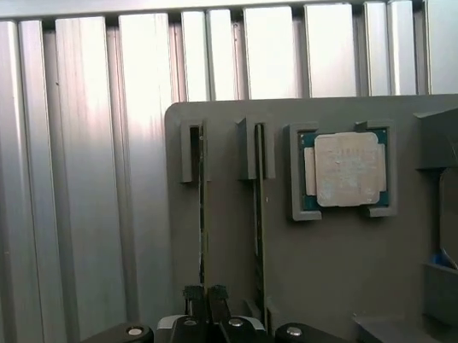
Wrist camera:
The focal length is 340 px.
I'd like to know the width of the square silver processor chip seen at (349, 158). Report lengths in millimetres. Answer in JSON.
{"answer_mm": 42}
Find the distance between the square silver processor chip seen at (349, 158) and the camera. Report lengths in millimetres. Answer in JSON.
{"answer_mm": 192}
